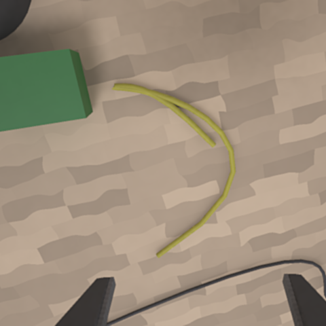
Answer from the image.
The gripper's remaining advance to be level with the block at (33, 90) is 4 inches.
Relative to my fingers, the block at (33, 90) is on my left.
